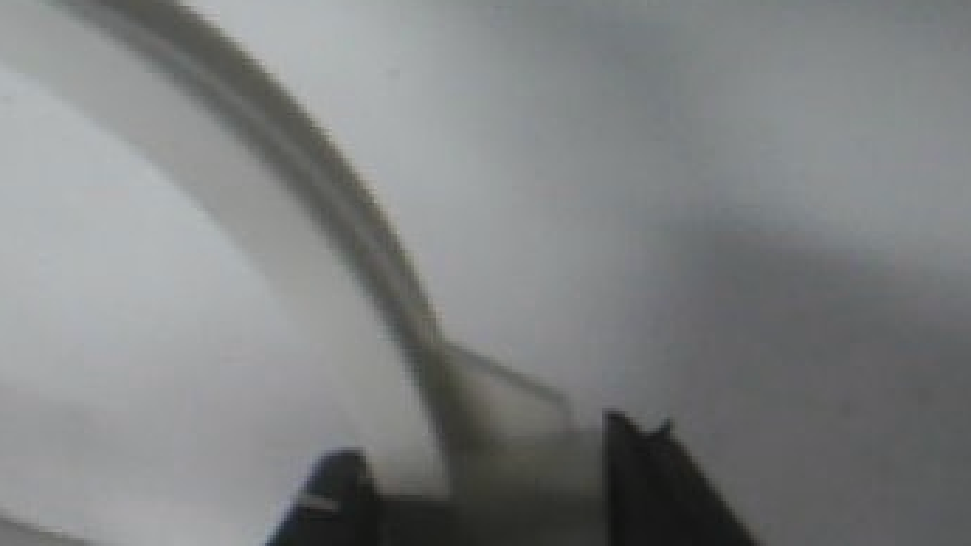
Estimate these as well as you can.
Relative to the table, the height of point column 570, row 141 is 0.0 centimeters.
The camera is 19.3 centimeters above the table.
